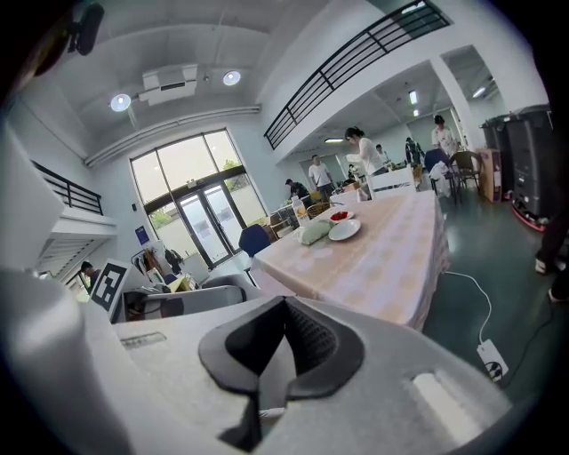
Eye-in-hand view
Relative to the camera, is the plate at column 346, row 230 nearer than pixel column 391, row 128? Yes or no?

Yes.

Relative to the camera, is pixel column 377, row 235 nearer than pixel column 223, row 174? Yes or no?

Yes.

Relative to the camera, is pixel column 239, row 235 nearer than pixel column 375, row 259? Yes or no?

No.

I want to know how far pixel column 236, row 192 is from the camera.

It's 416 cm away.

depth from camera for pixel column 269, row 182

Its depth is about 452 cm.

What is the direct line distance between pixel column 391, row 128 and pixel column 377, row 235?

Straight line: 566 cm.

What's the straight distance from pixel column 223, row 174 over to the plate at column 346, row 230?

It comes to 446 cm.

